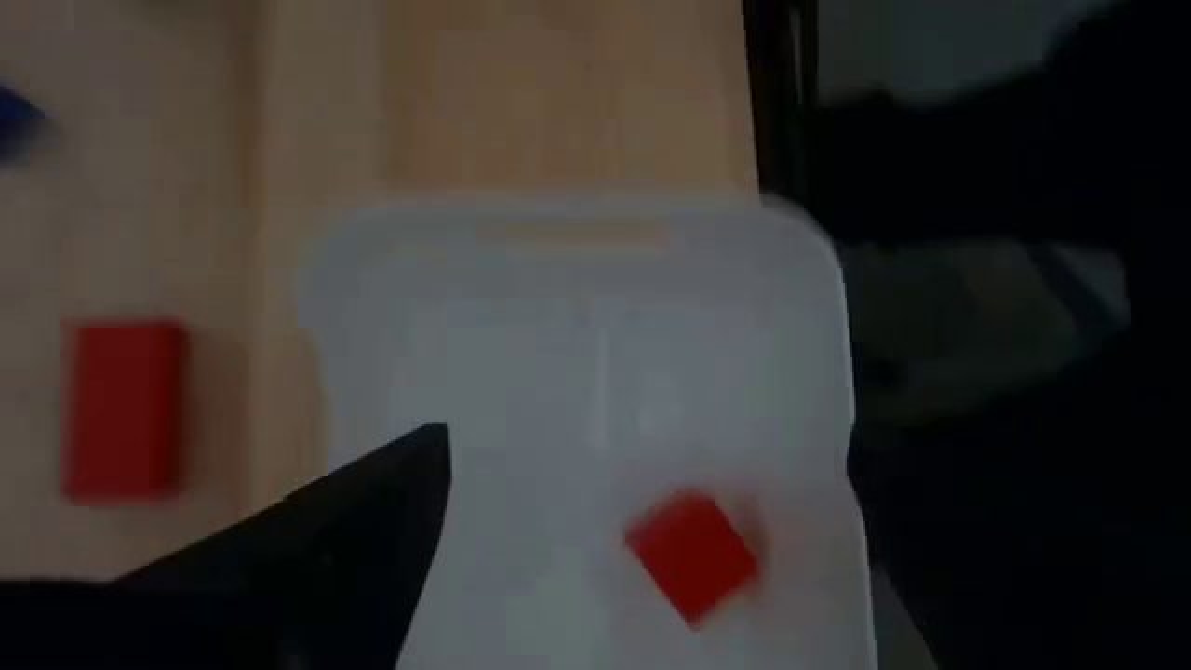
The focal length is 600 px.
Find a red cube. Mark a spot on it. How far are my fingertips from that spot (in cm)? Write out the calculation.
Where the fingertips would meet: pixel (655, 445), depth ≈ 11.0 cm
Red cube: pixel (693, 555), depth ≈ 22.0 cm
Ahead = object depth - fingertip depth = 22.0 - 11.0 = 11.0 cm
Right of the fingertips ≈ 2.4 cm
Down from the fingertips ≈ 6.0 cm
Distance = √(ahead² + right² + down²) = √(11.0² + 2.4² + 6.0²) = 12.8 cm
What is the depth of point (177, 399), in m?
0.211
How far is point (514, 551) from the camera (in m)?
0.220
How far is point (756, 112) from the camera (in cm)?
25.0
